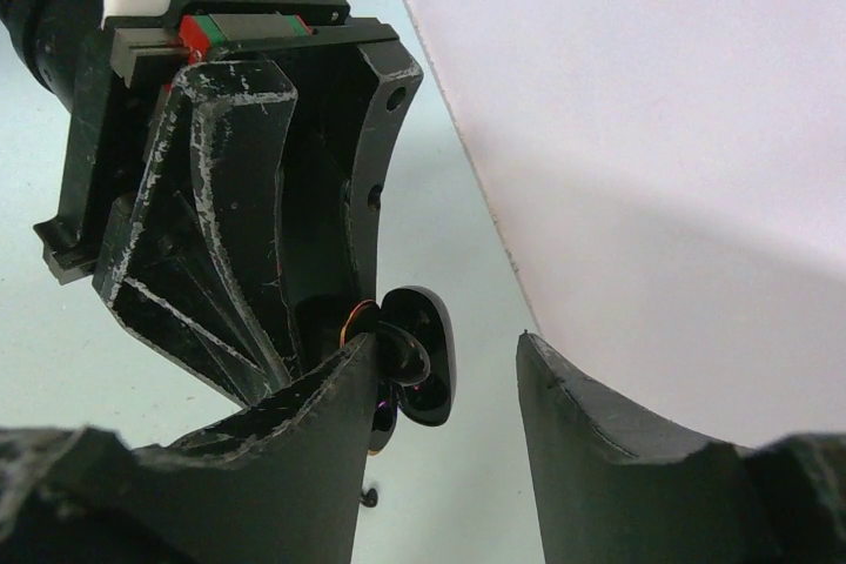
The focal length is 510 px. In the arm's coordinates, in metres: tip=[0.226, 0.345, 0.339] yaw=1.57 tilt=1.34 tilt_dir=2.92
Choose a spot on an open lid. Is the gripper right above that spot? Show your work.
Open lid: at (437, 341)
Spot straight below the gripper: (436, 344)
Error right in the picture ≈ 0.000 m
Error up in the picture ≈ 0.001 m
Picture right, in the arm's axes = (cos(yaw), sin(yaw)) = (cos(1.57), sin(1.57)) = (0.001, 1.000)
Picture up, in the arm's axes = (-sin(yaw), cos(yaw)) = (-1.000, 0.001)
Move = error right * picture right + error up * picture up = 0.000 * (0.001, 1.000) + 0.001 * (-1.000, 0.001) = (-0.001, 0.000) m
Goal = tip + move = (0.226, 0.345) + (-0.001, 0.000) = (0.225, 0.345) m
Distance to move = sqrt((-0.001)^2 + 0.000^2) = 0.001 m
Lined up (within 0.02 m)? 0.001 < 0.02, so yes
